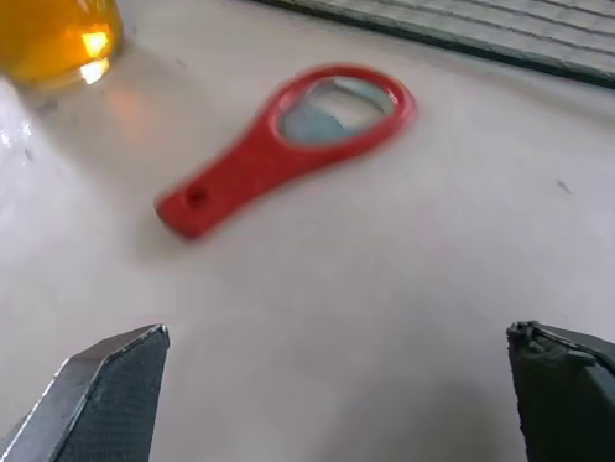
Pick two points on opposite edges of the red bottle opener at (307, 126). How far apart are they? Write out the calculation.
Real span ≈ 8.8 cm
Edge pixels: (157, 202), (397, 81)
Apparent span = √((397 − 157)² + (202 − 81)²) = 269 px
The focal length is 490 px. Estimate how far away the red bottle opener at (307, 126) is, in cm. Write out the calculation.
Distance from the camera = focal length × real span / apparent span = 490 × 8.8 / 269 = 16.0 cm
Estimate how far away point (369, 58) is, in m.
0.181
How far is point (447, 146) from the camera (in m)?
0.147
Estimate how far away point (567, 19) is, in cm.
17.0
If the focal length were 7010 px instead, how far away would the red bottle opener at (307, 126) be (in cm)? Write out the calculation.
Distance from the camera = focal length × real span / apparent span = 7010 × 8.8 / 269 = 229.3 cm
